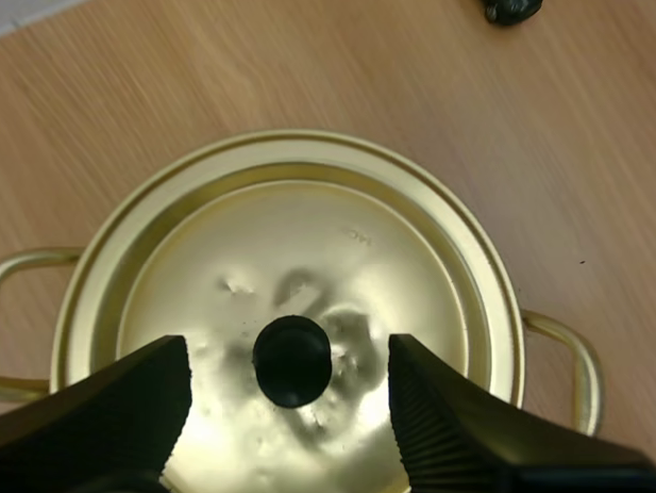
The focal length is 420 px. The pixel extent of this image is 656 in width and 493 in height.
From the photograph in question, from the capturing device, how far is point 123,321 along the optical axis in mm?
150

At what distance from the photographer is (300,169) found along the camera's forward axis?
15.9cm

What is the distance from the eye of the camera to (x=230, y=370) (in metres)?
0.147

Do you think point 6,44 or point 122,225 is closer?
point 122,225

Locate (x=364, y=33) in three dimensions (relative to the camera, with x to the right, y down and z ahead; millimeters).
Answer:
(21, -126, 243)

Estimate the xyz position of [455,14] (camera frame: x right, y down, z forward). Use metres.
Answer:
(0.077, -0.140, 0.247)

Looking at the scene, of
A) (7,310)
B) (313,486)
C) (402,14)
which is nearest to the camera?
(313,486)

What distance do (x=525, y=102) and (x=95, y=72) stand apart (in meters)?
0.250

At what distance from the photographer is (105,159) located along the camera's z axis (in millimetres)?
227

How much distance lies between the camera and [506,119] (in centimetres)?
24.4

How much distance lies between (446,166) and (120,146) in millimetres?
183

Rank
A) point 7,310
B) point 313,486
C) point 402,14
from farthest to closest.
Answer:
point 402,14, point 7,310, point 313,486

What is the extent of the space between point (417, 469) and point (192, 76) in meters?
0.226

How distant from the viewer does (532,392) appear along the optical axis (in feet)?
0.755

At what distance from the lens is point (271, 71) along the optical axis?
23.7cm

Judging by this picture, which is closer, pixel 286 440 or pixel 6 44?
pixel 286 440

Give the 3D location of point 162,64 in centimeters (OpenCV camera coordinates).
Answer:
(-9.4, -10.3, 23.3)

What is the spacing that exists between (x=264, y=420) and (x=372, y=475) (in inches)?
1.73

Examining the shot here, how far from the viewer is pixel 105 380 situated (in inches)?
3.30

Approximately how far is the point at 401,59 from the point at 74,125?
189mm

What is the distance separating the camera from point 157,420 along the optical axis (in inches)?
3.95

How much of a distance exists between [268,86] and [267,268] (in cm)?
12.9

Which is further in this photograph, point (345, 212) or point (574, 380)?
point (574, 380)
